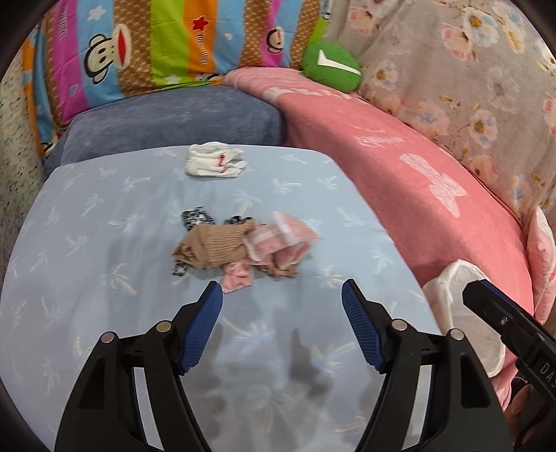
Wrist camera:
In this photo, of point (360, 155) and point (349, 331), the more distant one is point (360, 155).
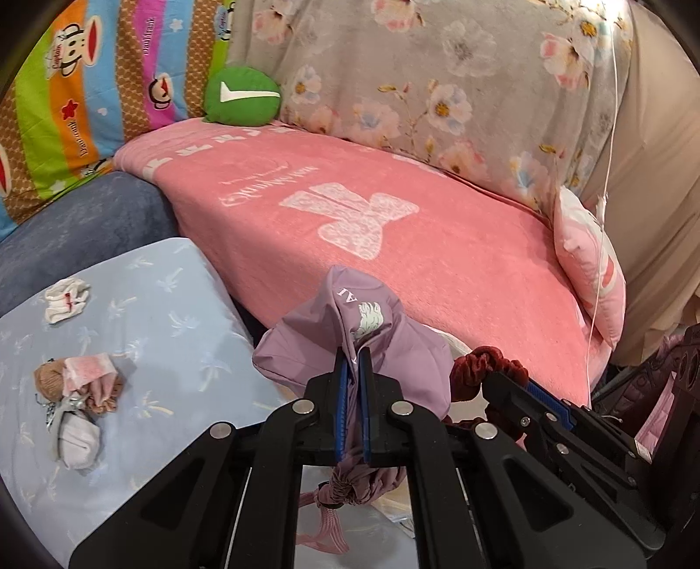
In this photo, of point (314, 462) and point (209, 394), the more distant one is point (209, 394).
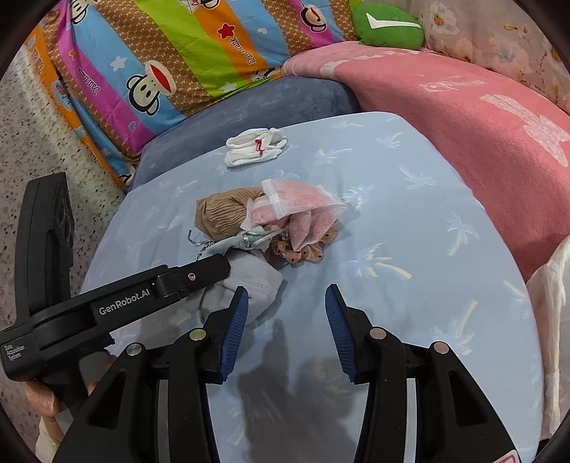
In this photo, of point (196, 244) and point (316, 68), the more distant one is point (316, 68).
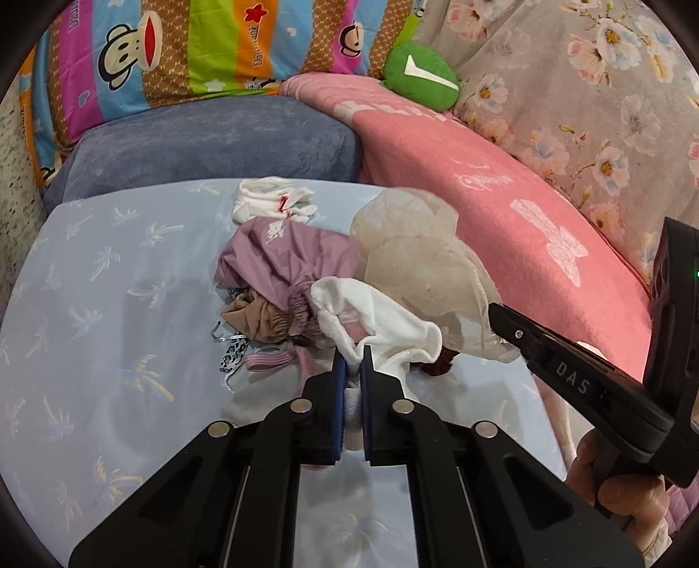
In this photo, of point (222, 351) and point (393, 393), the more distant one is point (222, 351).
